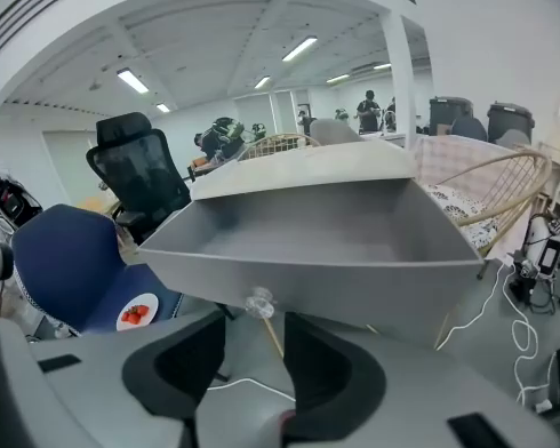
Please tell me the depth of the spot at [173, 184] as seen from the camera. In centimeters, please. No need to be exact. 100 cm
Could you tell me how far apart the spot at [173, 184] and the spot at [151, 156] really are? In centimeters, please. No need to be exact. 24 cm
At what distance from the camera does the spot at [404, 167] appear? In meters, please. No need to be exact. 0.14 m
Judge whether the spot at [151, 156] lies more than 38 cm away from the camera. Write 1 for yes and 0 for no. 1
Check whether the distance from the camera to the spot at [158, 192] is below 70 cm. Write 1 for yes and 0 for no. 0
